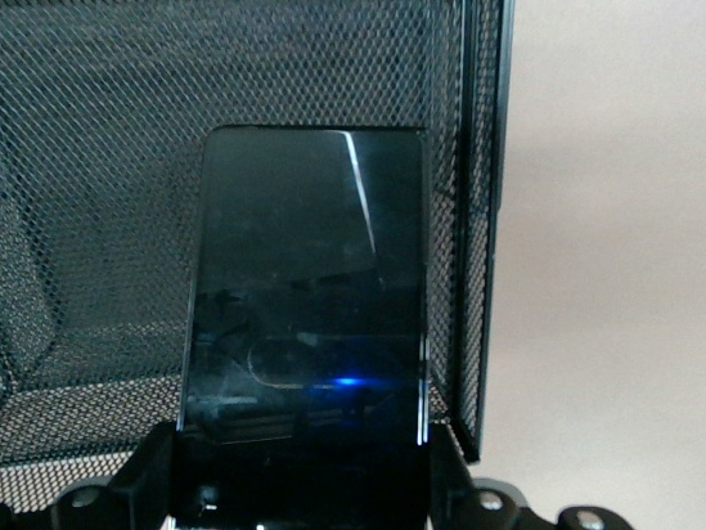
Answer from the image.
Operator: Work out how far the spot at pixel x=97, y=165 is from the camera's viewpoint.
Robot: 29.6 centimeters
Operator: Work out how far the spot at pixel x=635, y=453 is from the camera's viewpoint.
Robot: 44.8 centimeters
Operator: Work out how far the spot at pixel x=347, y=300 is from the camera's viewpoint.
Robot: 14.4 centimeters
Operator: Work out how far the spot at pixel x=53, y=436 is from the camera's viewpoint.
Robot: 23.6 centimeters
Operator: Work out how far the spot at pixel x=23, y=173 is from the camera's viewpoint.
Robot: 29.0 centimeters
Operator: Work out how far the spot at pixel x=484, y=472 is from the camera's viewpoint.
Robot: 43.4 centimeters
